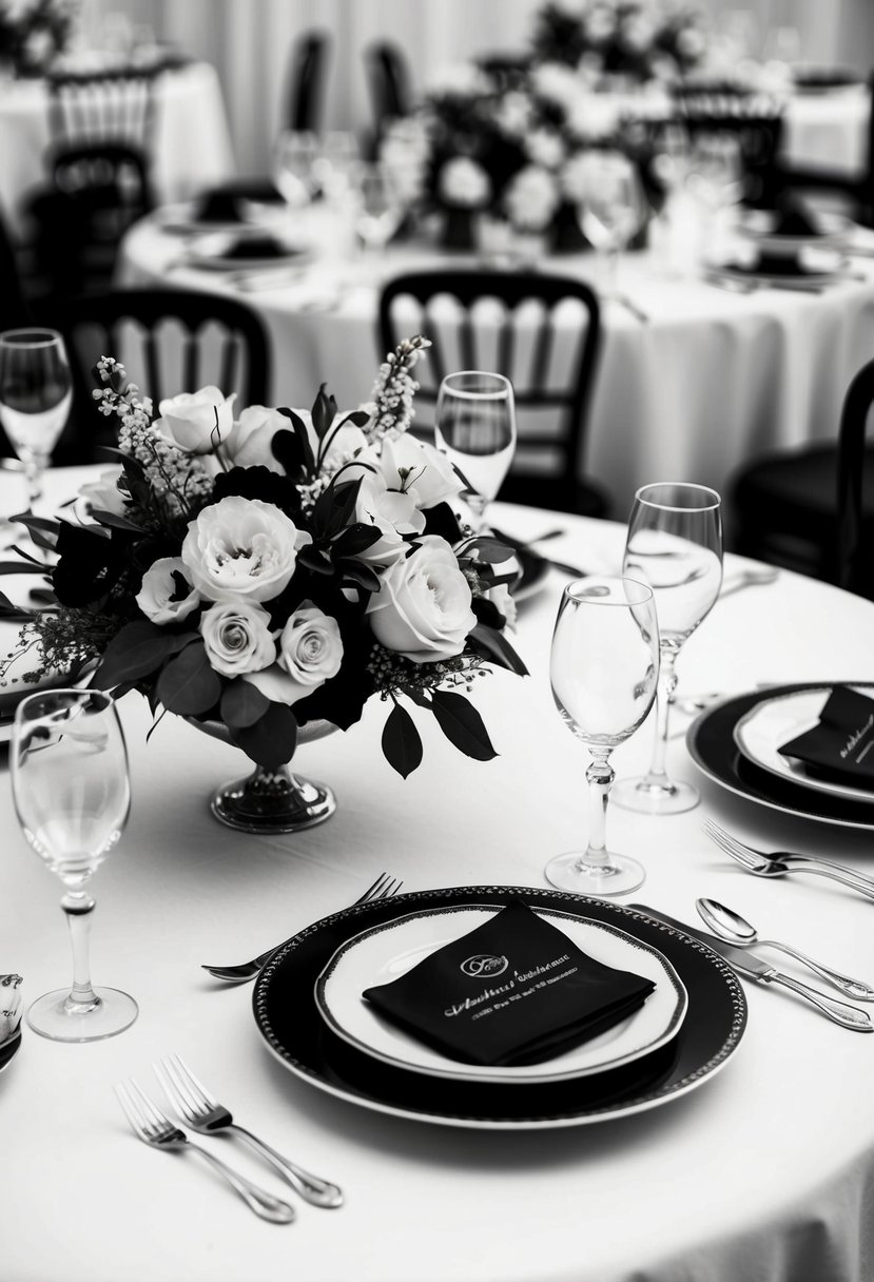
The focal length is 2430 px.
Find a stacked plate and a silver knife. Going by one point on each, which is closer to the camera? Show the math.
Stacked plate: at (497, 1093), depth ≈ 140.6 cm
Silver knife: at (771, 973), depth ≈ 156.1 cm
Compare the depths: 140.6 < 156.1
Closer to the camera: stacked plate
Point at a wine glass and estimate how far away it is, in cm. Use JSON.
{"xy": [72, 836], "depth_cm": 144.8}
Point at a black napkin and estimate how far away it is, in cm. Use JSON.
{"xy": [509, 994], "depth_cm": 147.8}
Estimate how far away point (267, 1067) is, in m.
1.47
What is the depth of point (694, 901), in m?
1.67
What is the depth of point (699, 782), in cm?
186.3
